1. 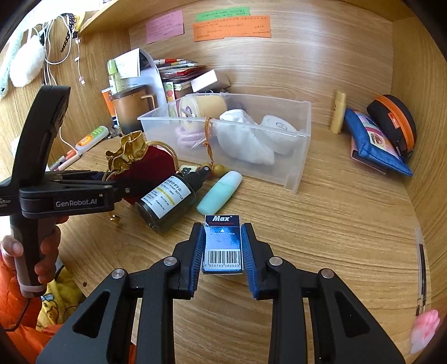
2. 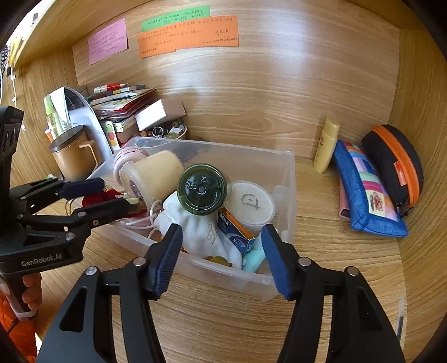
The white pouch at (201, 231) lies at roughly 152 millimeters from the camera.
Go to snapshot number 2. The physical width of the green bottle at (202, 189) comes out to 40 millimeters.
